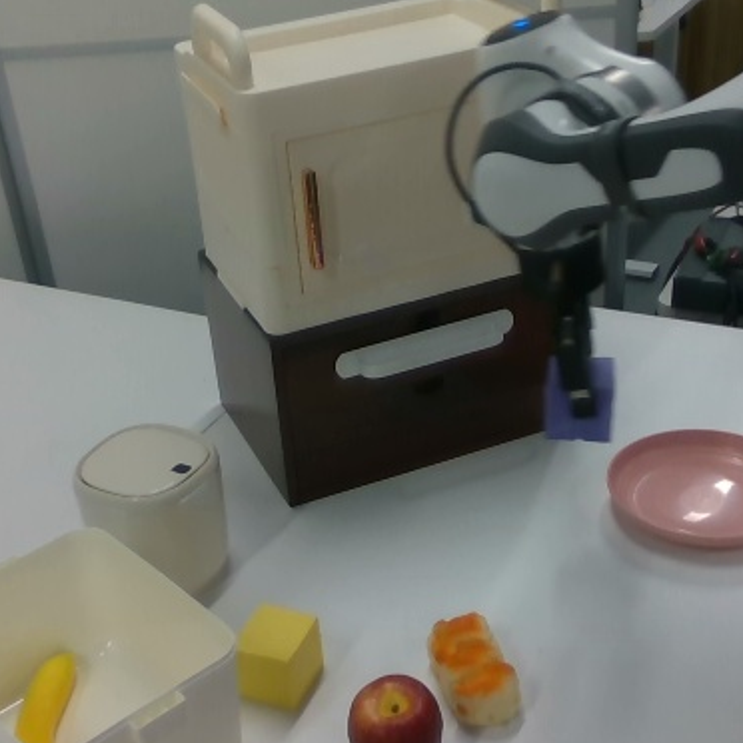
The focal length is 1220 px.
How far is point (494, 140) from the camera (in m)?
0.881
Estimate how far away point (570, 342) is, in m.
1.050
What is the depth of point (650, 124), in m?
0.788
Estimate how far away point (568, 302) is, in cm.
106.0
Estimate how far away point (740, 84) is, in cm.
75.0
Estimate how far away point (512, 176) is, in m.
0.870
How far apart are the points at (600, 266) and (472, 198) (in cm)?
13.0
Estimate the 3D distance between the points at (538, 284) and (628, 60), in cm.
21.3
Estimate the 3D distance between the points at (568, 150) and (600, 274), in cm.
24.3
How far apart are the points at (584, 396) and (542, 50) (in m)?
0.320
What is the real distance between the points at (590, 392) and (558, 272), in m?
0.126
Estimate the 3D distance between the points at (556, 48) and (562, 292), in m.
0.214
